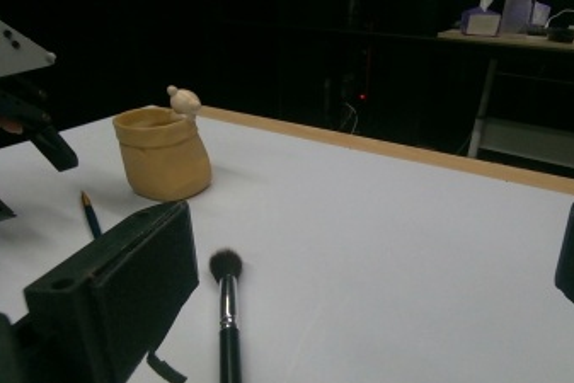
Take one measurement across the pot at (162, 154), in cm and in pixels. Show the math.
True span ≈ 7.4 cm
Edges: (123, 156), (200, 136)
Span in the image = √((200 - 123)² + (156 - 136)²) = 80 px
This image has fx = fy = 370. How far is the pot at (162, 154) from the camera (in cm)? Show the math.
Distance = focal length × true span / span in the image = 370 × 7.4 / 80 = 34.2 cm
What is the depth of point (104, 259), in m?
0.061
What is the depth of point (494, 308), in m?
0.254
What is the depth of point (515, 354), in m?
0.222
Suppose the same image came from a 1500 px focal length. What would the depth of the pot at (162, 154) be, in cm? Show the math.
Distance = focal length × true span / span in the image = 1500 × 7.4 / 80 = 138.8 cm
